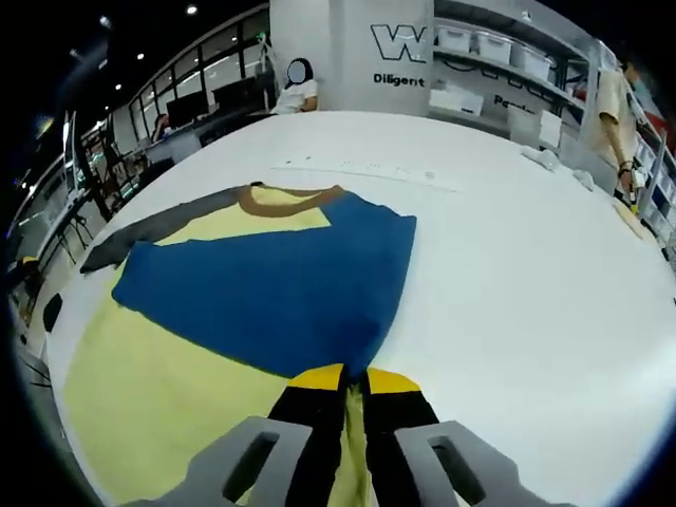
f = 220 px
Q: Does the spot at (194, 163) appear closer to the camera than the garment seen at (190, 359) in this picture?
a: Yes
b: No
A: b
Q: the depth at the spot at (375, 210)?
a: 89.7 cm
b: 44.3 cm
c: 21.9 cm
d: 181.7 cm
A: c
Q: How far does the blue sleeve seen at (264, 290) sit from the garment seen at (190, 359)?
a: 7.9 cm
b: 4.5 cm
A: a
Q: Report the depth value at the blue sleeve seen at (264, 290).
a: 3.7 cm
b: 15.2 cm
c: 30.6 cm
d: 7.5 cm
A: b
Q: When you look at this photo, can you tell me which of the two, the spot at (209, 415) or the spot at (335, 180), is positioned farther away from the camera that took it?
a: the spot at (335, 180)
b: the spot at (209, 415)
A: a
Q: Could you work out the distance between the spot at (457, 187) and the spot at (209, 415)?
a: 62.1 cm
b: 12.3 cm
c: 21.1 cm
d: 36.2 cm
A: d
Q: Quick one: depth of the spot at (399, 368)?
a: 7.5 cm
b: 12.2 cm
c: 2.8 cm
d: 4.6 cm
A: b
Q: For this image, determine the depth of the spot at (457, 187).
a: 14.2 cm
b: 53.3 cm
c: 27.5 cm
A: c
